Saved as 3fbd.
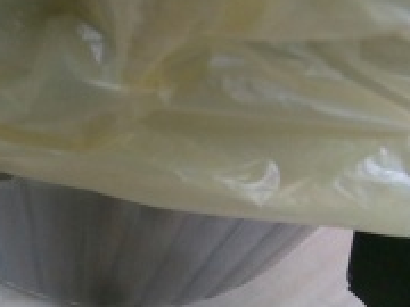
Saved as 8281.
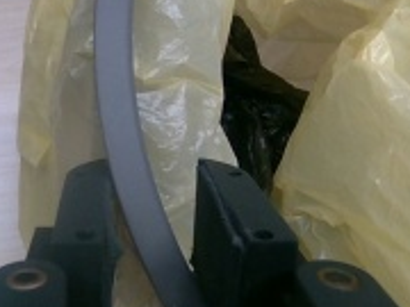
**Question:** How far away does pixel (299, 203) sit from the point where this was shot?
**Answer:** That's 21.1 cm.

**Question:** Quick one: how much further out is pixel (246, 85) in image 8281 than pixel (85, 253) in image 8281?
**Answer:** About 17.3 cm.

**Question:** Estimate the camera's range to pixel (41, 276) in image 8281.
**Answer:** 6.7 cm from the camera.

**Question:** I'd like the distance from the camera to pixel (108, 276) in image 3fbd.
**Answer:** The depth is 10.9 cm.

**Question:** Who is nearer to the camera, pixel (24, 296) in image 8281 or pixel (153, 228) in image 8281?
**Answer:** It's pixel (24, 296) in image 8281.

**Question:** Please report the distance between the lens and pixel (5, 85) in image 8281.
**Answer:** Its depth is about 33.7 cm.

